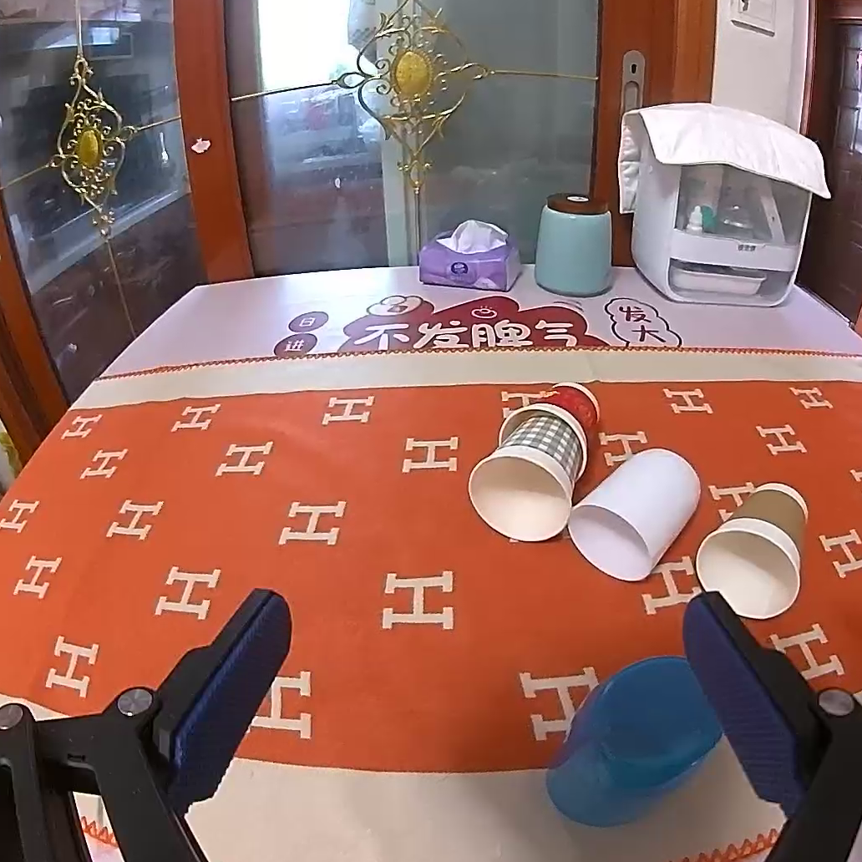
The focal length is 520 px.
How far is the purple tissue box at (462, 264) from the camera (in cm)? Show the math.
True size: about 14.5 cm
Opposite edges: (419, 266), (519, 263)
Size in the image = sqrt((519 - 419)^2 + (266 - 263)^2) = 100 px
Depth = focal length * true size / size in the image = 520 * 14.5 / 100 = 75.4 cm
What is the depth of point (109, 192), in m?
0.692
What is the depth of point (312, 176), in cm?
72.9
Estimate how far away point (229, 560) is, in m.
0.342
